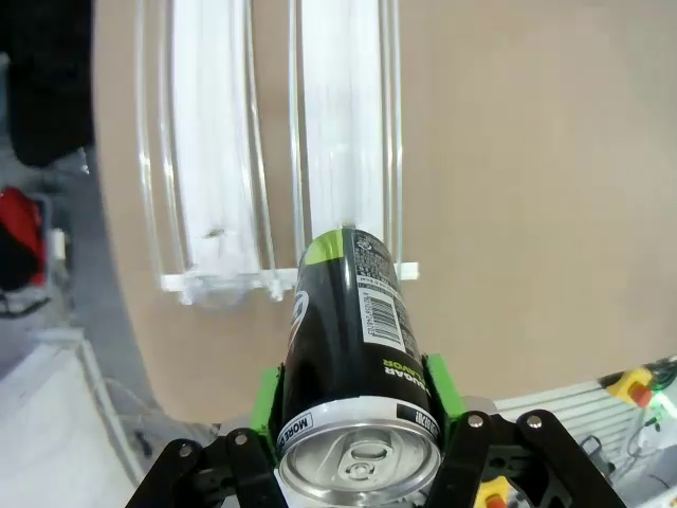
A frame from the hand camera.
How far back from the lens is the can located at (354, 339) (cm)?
Roughly 12.8 centimeters.
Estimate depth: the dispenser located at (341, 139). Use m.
Approximately 0.316 meters.
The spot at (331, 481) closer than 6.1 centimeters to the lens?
No
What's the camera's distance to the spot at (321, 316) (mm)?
It's 143 millimeters away.
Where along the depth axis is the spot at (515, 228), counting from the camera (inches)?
That's 14.1 inches.
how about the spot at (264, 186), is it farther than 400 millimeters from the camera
No
